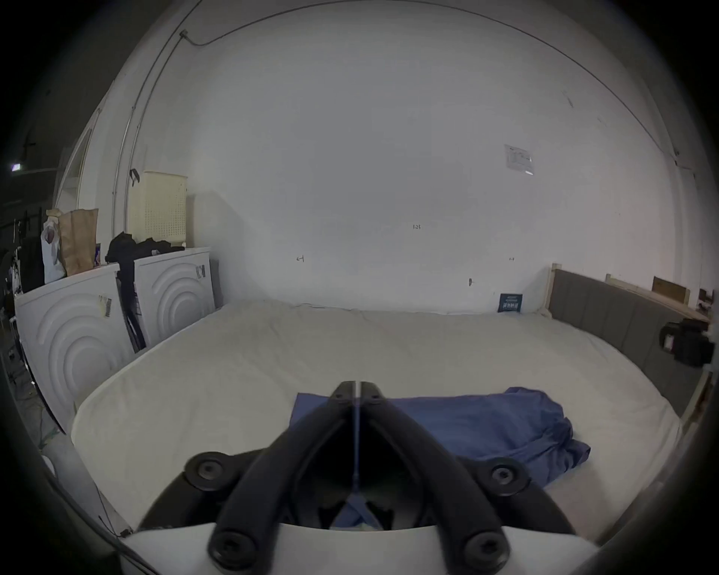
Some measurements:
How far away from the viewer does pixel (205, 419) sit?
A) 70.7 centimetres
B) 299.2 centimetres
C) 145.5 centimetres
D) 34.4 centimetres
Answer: D
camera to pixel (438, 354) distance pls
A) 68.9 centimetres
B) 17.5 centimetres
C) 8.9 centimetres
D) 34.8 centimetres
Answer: A
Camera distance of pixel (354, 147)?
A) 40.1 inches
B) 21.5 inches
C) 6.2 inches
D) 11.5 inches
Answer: A
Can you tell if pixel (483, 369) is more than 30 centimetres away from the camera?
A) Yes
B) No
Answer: A
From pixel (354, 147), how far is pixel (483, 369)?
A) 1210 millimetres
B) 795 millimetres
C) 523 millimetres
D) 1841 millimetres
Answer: A
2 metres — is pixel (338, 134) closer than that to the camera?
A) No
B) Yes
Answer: B
